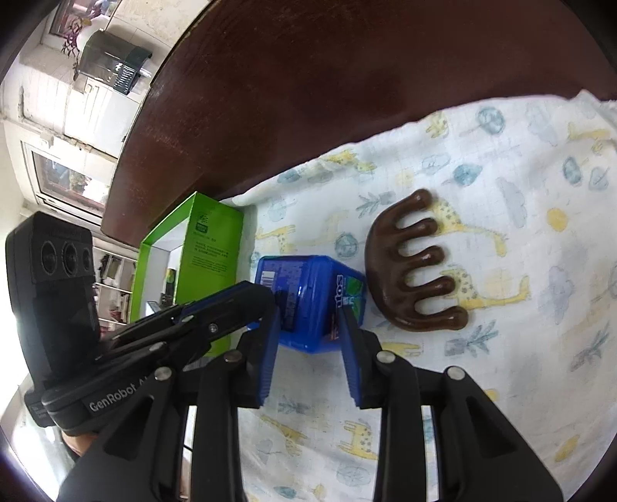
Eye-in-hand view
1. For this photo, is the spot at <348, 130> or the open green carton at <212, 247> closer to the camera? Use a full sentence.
From the camera's viewpoint, the closer of the spot at <348, 130> and the open green carton at <212, 247> is the spot at <348, 130>.
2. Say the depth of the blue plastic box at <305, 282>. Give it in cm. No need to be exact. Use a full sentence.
The depth of the blue plastic box at <305, 282> is 12 cm.
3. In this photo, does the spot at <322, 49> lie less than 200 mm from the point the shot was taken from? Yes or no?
yes
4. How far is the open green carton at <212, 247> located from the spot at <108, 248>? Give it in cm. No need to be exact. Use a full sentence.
A straight line from the open green carton at <212, 247> to the spot at <108, 248> would be 238 cm long.
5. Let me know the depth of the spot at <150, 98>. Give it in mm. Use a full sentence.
Measured from the camera, the spot at <150, 98> is 120 mm away.
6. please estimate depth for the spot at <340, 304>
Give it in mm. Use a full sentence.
The distance between the lens and the spot at <340, 304> is 126 mm.
